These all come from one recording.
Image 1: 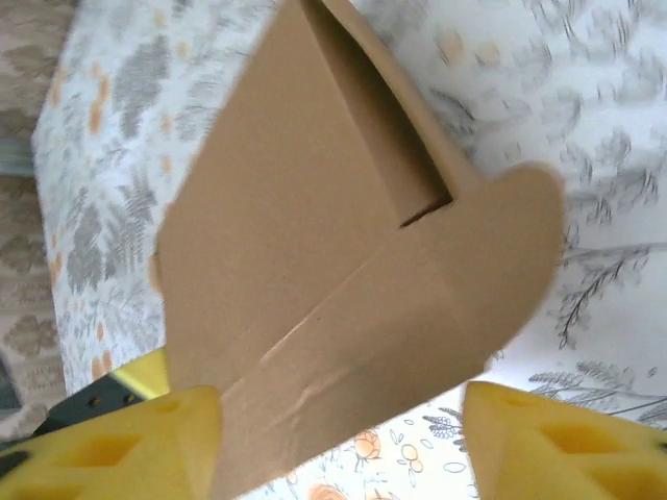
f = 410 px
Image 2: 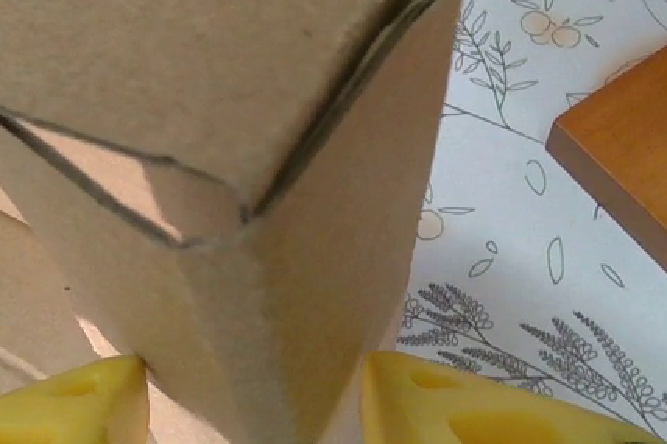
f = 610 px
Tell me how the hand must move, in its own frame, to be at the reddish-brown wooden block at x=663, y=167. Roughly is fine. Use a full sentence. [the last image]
For the tool tip to get to the reddish-brown wooden block at x=663, y=167, move it 4 inches to the right, 0 inches up and 3 inches forward.
